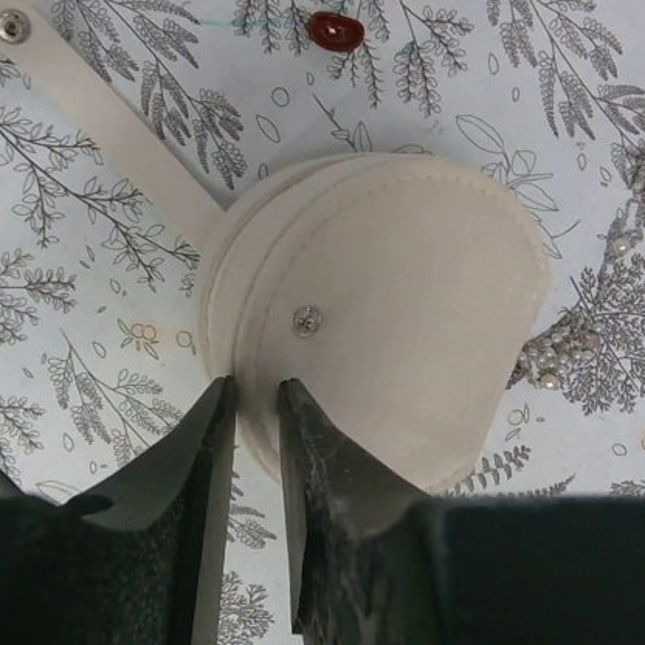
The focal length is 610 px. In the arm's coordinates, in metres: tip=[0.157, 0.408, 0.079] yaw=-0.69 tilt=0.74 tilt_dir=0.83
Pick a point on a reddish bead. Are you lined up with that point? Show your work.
Reddish bead: at (337, 33)
Going straight down, the gripper lands at: (258, 390)
Error right in the picture ~ 0.029 m
Error up in the picture ~ 0.103 m
Picture right, in the arm's axes = (cos(yaw), sin(yaw)) = (cos(-0.69), sin(-0.69)) = (0.771, -0.637)
Picture up, in the arm's axes = (-sin(yaw), cos(yaw)) = (0.637, 0.771)
Move = error right * picture right + error up * picture up = 0.029 * (0.771, -0.637) + 0.103 * (0.637, 0.771) = (0.088, 0.061) m
Goal = tip + move = (0.157, 0.408) + (0.088, 0.061) = (0.245, 0.469) m
Distance to move = sqrt(0.088**2 + 0.061**2) = 0.107 m
Lined up (within 0.02 m)? 0.107 >= 0.02, so no
